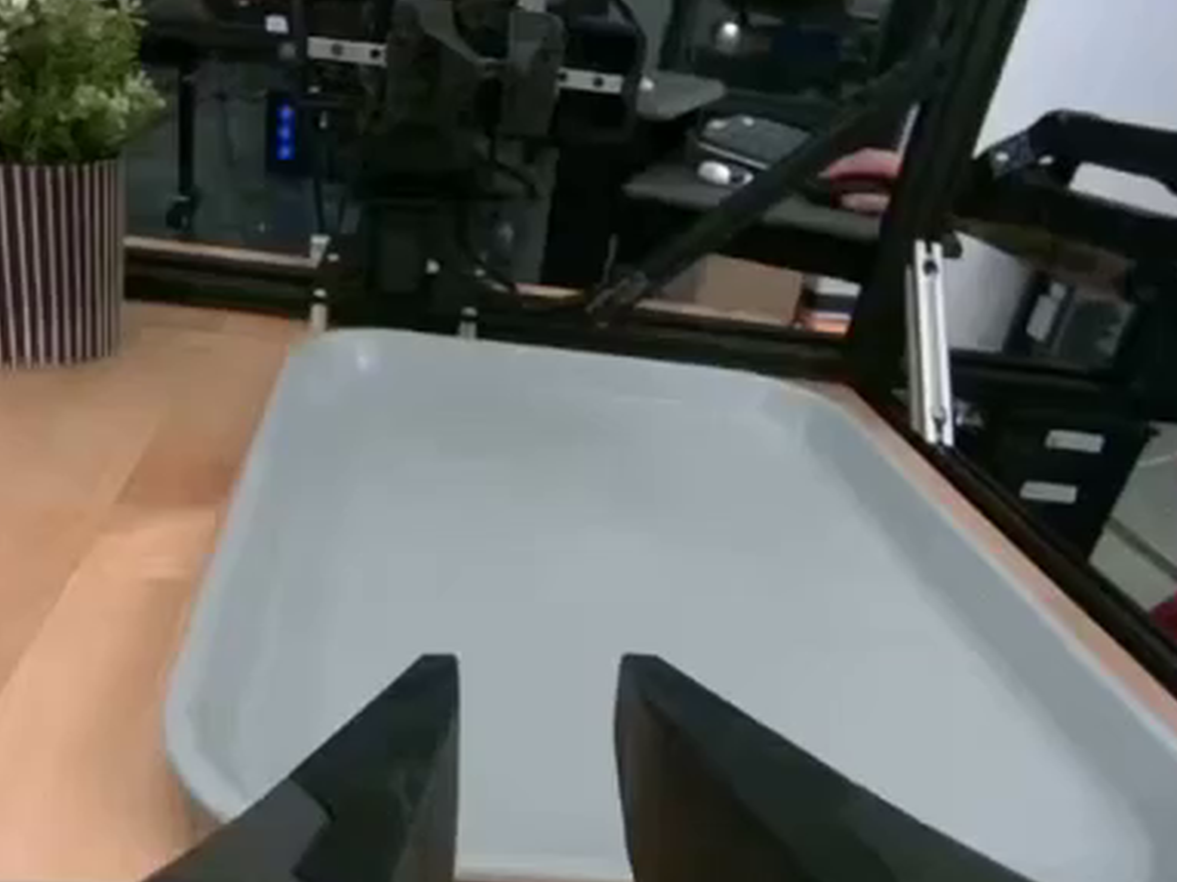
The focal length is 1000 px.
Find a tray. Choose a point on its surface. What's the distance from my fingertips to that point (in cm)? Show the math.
Where the fingertips would meet: pixel (537, 700), depth ≈ 11.0 cm
Tray: pixel (686, 579), depth ≈ 45.9 cm
Ahead = object depth − fingertip depth = 45.9 − 11.0 = 34.9 cm
Right of the fingertips ≈ 10.1 cm
Down from the fingertips ≈ 0.5 cm
Total distance = √(ahead² + right² + down²) = √(34.9² + 10.1² + 0.5²) = 36.3 cm
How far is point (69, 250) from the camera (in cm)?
56.2
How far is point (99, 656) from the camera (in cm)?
35.2
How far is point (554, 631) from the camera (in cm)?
40.3
